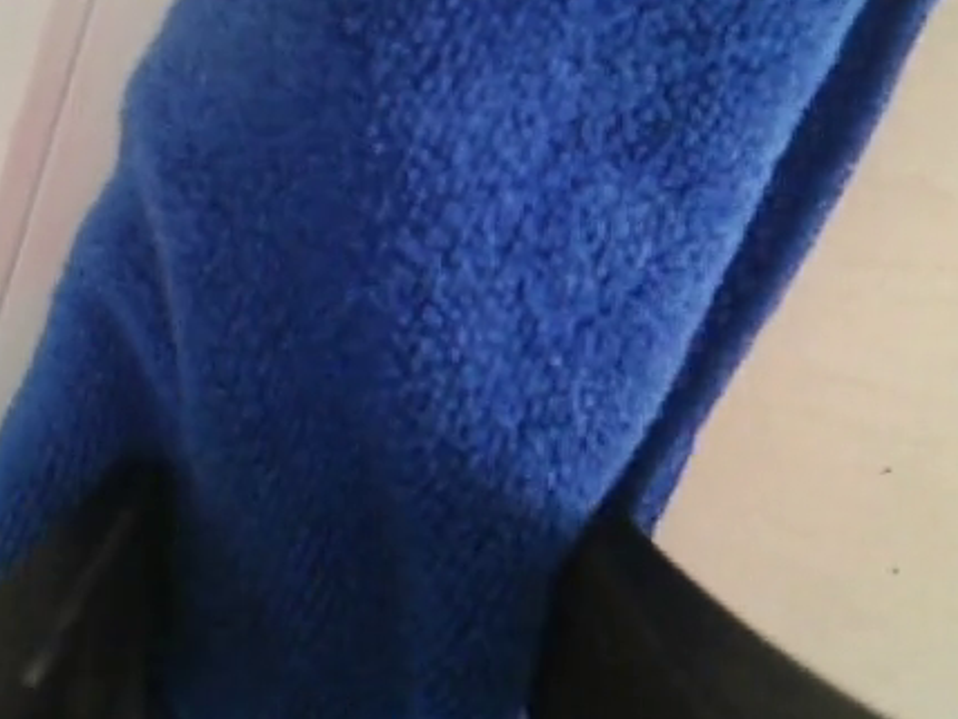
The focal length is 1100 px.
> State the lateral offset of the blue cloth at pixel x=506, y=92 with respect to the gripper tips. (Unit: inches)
0.6 to the right
